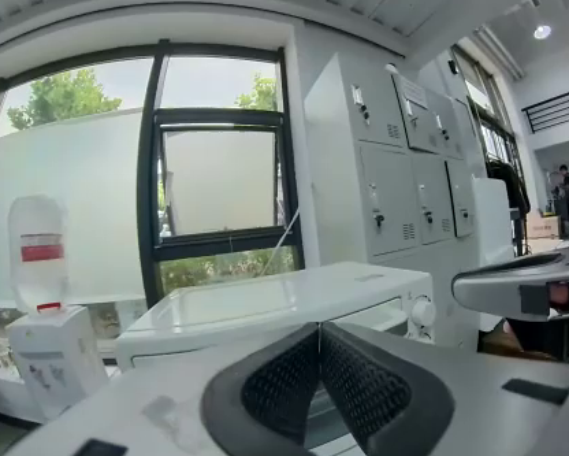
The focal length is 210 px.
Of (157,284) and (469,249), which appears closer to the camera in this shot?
(469,249)

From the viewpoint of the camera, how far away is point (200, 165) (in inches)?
52.45

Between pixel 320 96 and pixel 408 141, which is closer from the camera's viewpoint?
pixel 408 141

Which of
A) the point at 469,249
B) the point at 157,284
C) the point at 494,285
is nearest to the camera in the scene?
the point at 494,285

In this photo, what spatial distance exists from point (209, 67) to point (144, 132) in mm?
714

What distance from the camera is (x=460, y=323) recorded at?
0.84 m

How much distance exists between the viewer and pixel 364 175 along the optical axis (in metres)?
0.71

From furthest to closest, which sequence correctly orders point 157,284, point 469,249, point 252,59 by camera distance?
point 252,59 > point 157,284 > point 469,249

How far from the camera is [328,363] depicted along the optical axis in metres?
0.09

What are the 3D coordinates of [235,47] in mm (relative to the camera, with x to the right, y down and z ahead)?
(-432, -1421, 1324)

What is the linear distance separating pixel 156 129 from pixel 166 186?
36.9cm

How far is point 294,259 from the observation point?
1358mm

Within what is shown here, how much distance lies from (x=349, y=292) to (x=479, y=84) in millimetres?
5652

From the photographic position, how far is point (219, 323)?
0.21 m

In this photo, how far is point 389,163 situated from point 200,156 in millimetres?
1170

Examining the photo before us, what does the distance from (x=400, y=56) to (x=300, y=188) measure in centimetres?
173.4

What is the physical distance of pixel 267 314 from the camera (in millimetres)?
221

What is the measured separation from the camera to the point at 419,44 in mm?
1284

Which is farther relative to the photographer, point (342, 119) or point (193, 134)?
point (193, 134)

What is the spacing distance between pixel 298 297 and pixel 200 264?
113.3 centimetres

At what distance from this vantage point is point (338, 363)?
0.08 meters

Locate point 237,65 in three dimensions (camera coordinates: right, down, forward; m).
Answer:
(-0.404, -1.259, 1.361)

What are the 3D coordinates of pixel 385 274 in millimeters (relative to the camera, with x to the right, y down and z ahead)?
(168, 80, 319)
